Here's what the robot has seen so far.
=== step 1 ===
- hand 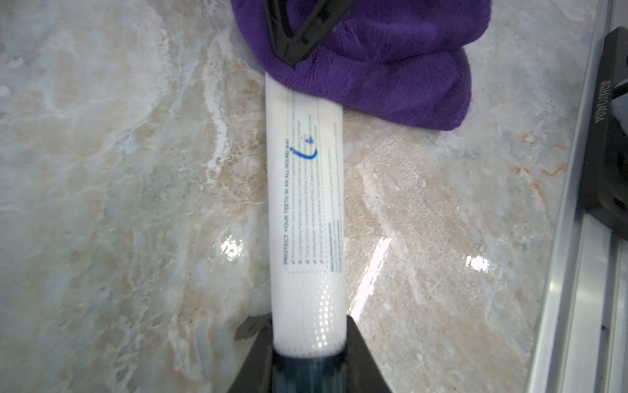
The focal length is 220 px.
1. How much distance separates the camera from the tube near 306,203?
0.092 m
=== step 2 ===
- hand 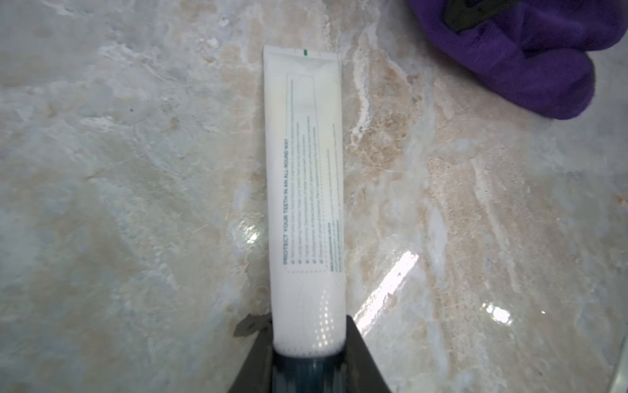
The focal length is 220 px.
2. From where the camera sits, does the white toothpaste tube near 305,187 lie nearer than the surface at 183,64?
Yes
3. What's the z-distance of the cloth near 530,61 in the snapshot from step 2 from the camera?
0.143 m
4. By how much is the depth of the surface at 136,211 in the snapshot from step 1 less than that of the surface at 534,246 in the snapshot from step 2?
0.035 m
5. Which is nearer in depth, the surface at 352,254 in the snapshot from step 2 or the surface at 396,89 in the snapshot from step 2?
The surface at 352,254 in the snapshot from step 2
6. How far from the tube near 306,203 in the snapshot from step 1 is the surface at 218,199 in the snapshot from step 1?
0.046 m
